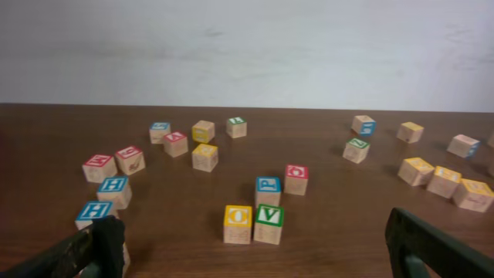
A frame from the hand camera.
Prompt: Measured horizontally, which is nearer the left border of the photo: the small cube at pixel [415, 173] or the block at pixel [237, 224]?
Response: the block

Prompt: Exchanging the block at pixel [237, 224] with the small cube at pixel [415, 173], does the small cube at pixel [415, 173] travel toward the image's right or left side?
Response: left

